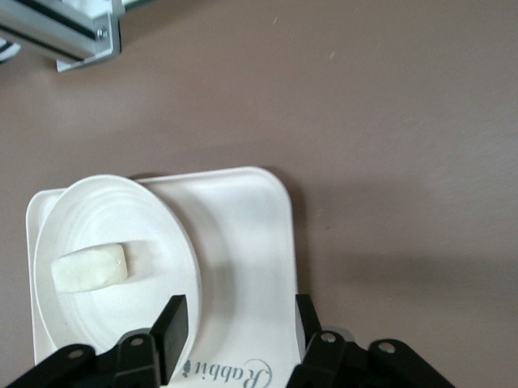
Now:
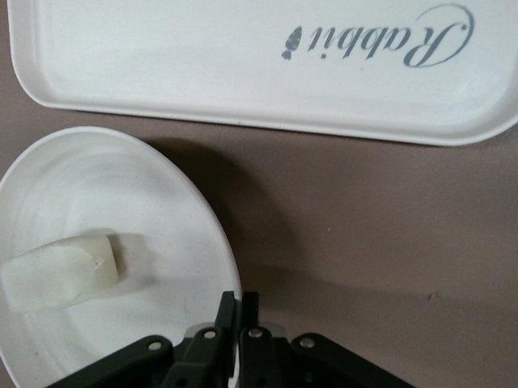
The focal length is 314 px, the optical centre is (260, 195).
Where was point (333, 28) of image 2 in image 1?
[205, 363]
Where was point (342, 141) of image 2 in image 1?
out of view
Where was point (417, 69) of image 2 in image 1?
out of view
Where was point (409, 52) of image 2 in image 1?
[244, 381]
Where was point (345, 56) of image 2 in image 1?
[214, 379]
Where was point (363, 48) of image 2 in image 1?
[222, 376]
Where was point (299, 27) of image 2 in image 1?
[189, 360]
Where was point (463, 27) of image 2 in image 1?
[266, 372]
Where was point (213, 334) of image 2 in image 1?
on the gripper
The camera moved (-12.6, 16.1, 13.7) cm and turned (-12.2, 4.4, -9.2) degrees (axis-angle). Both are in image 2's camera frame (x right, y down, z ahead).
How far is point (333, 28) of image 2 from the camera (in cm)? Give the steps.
In image 1: (205, 363)
Lens distortion: small
Without the rotation = (205, 363) rotated by (12.2, -4.4, 9.2) degrees = (166, 275)
Parallax in y = 275 - 28 = 247 px
Pixels from centre = 275 - 195 = 80 px
Depth = (focal length * move down - pixels from centre * move ahead) / parallax = (314 * 16.1 - 80 * 13.7) / 247 = (5055.4 - 1096) / 247 = 3959.4 / 247 = 16.0 cm
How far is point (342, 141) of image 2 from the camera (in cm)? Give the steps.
In image 1: out of view, so can't triangulate
Depth by eye: about 16.7 cm
